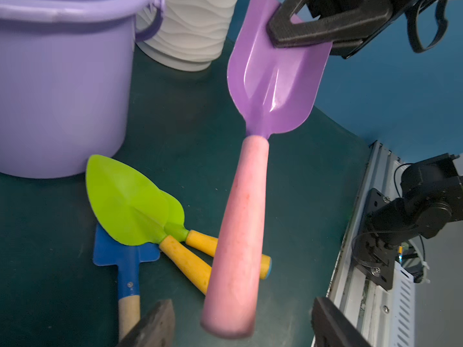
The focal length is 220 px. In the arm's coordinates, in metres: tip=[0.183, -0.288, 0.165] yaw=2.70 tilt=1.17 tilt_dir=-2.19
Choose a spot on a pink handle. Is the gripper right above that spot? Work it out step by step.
Pink handle: at (241, 237)
Where the gripper would land: (244, 297)
Error right in the picture: about -0.008 m
Error up in the picture: about 0.019 m
Picture right, in the arm's axes = (cos(yaw), sin(yaw)) = (cos(2.70), sin(2.70)) = (-0.904, 0.427)
Picture up, in the arm's axes = (-sin(yaw), cos(yaw)) = (-0.427, -0.904)
Move = error right * picture right + error up * picture up = -0.008 * (-0.904, 0.427) + 0.019 * (-0.427, -0.904) = (-0.001, -0.021) m
New position = tip + move = (0.183, -0.288) + (-0.001, -0.021) = (0.182, -0.309) m
Distance to move = sqrt((-0.001)^2 + (-0.021)^2) = 0.021 m
Lined up (within 0.02 m)? 0.021 >= 0.02, so no
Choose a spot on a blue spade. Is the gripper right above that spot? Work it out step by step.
Blue spade: at (120, 254)
Where the gripper would land: (244, 297)
Error right in the picture: about -0.073 m
Error up in the picture: about 0.054 m
Picture right, in the arm's axes = (cos(yaw), sin(yaw)) = (cos(2.70), sin(2.70)) = (-0.904, 0.427)
Picture up, in the arm's axes = (-sin(yaw), cos(yaw)) = (-0.427, -0.904)
Move = error right * picture right + error up * picture up = -0.073 * (-0.904, 0.427) + 0.054 * (-0.427, -0.904) = (0.043, -0.080) m
New position = tip + move = (0.183, -0.288) + (0.043, -0.080) = (0.226, -0.368) m
Distance to move = sqrt(0.043^2 + (-0.080)^2) = 0.091 m
Lined up (within 0.02 m)? 0.091 >= 0.02, so no
